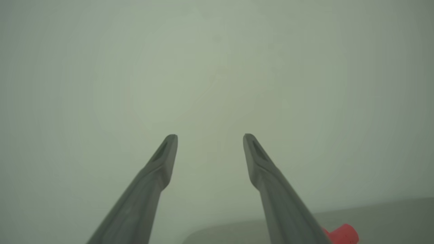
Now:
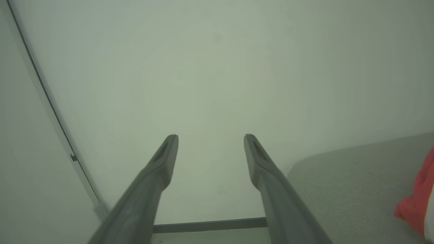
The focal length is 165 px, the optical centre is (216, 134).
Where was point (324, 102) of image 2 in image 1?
[234, 169]
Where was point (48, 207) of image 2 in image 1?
out of view
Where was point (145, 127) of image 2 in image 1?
[36, 155]
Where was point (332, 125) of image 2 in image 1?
[238, 191]
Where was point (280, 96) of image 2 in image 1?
[195, 155]
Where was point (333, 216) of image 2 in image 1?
out of view
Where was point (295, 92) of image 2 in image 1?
[210, 155]
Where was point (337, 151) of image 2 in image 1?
[237, 219]
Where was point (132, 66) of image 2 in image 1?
[37, 83]
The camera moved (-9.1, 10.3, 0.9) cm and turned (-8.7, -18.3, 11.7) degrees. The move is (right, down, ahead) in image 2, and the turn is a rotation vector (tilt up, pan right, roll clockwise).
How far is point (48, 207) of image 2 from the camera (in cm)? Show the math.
Match in image 1: out of view, so can't triangulate
Depth ≈ 60.5 cm
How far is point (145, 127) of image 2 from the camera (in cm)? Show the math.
Match in image 1: (36, 155)
Lens distortion: too large to triangulate
Depth ≈ 64.8 cm
